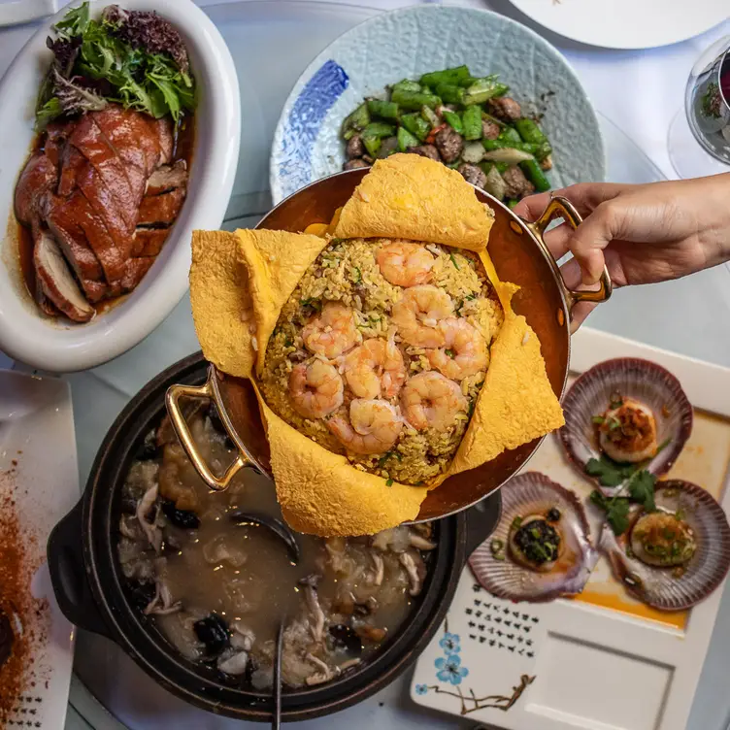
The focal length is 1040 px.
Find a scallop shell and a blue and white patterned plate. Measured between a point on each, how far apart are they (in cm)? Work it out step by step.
Scallop shell: at (629, 386), depth ≈ 84.3 cm
Blue and white patterned plate: at (415, 57), depth ≈ 83.1 cm
Offset in the image plane ≈ 31.7 cm
Depth offset = 84.3 - 83.1 = 1.2 cm
Distance = √(offset in the image plane² + depth offset²) = √(31.7² + 1.2²) = 31.7 cm
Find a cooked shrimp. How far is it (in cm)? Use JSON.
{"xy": [368, 426], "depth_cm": 63.4}
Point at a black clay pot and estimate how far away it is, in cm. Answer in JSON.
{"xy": [149, 648], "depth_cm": 74.3}
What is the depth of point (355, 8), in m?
0.853
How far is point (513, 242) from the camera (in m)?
0.684
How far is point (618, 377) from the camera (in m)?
0.839
